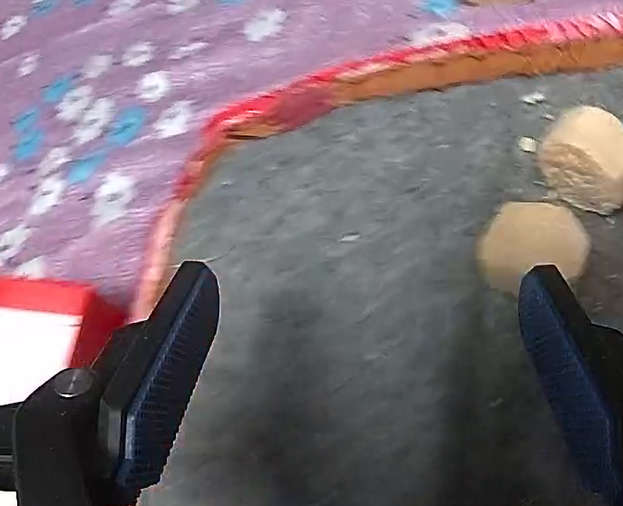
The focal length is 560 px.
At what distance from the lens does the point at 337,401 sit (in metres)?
0.146

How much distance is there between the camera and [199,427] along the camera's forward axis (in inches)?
6.08

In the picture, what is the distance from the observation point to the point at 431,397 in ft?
0.455

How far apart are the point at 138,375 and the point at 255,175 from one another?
117 mm

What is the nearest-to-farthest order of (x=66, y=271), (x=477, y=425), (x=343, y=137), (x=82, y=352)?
(x=477, y=425) → (x=82, y=352) → (x=343, y=137) → (x=66, y=271)

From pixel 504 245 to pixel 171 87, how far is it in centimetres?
18.1

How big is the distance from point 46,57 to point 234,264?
0.803ft

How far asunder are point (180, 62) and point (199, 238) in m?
0.117

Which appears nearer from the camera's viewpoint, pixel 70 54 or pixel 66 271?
pixel 66 271

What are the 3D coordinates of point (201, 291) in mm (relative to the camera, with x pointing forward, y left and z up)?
(110, 22, -8)

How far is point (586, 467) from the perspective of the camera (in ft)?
0.244

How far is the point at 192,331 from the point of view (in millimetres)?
103

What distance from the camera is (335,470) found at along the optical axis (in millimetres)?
137

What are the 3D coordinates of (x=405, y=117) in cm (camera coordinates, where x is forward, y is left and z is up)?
(18.1, -3.1, 4.5)

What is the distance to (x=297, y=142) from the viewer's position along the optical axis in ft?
0.625

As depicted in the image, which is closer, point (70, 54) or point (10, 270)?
point (10, 270)

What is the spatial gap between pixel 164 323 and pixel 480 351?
82mm

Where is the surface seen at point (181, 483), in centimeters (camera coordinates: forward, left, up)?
(14.7, 3.7, -6.6)

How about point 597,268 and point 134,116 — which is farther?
point 134,116

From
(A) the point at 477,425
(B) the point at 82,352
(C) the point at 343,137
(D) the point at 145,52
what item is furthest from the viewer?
(D) the point at 145,52

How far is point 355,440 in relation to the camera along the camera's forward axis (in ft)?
0.458

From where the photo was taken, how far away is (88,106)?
0.270 metres

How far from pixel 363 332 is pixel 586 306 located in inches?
2.39
